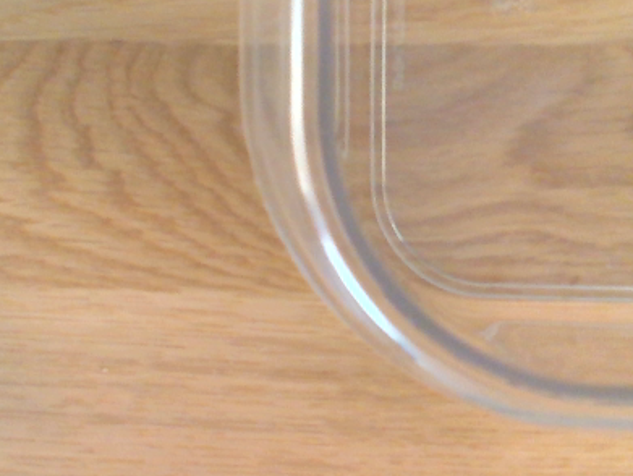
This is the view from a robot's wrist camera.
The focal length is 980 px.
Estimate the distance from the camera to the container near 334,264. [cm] 20.2 centimeters
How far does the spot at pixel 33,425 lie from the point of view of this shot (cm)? 19.8 centimeters
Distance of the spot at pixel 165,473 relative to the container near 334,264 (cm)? 5.5 centimeters
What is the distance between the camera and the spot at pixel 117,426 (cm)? 19.9 centimeters
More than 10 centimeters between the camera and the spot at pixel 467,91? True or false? true
